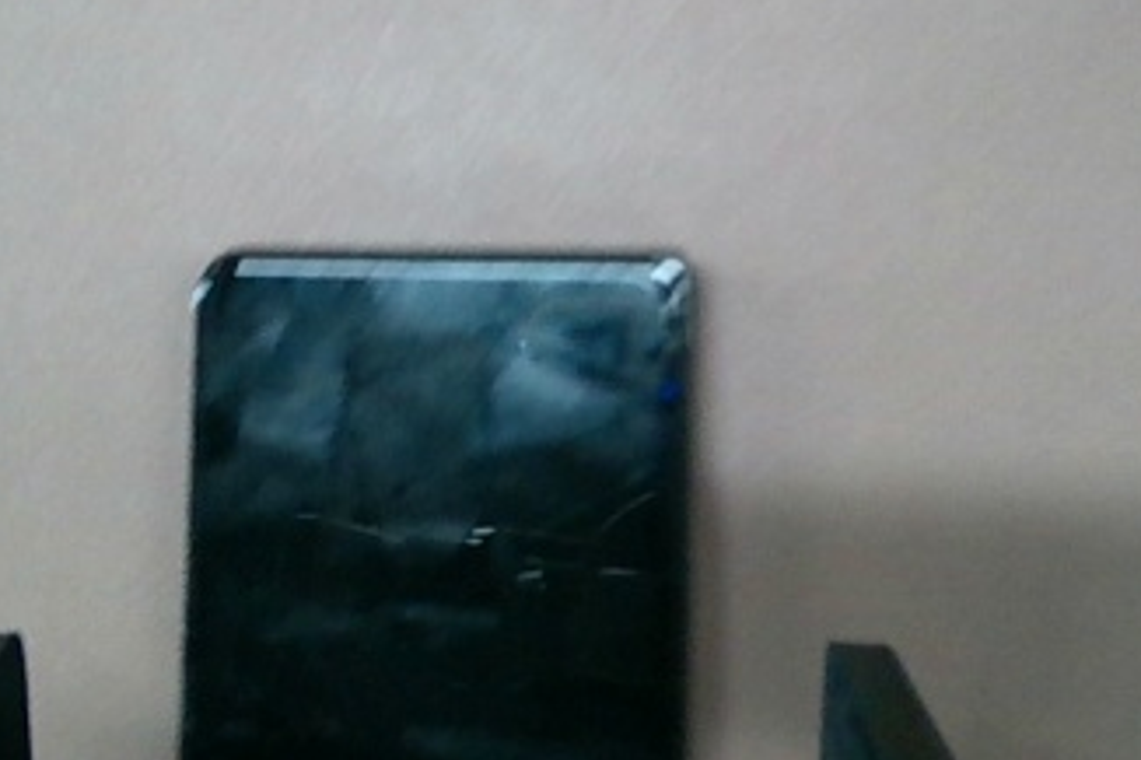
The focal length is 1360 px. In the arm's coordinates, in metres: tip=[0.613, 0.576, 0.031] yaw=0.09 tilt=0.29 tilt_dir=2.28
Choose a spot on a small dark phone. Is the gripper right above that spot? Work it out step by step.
Small dark phone: at (435, 600)
Where the gripper would land: (484, 629)
Error right in the image ≈ -0.007 m
Error up in the image ≈ 0.004 m
Image right, in the arm's axes = (cos(yaw), sin(yaw)) = (cos(0.09), sin(0.09)) = (0.996, 0.090)
Image up, in the arm's axes = (-sin(yaw), cos(yaw)) = (-0.090, 0.996)
Move = error right * image right + error up * image up = -0.007 * (0.996, 0.090) + 0.004 * (-0.090, 0.996) = (-0.007, 0.003) m
Target = tip + move = (0.613, 0.576) + (-0.007, 0.003) = (0.606, 0.579) m
Length of the move = sqrt((-0.007)^2 + 0.003^2) = 0.008 m
Lined up (within 0.02 m)? 0.008 < 0.02, so yes
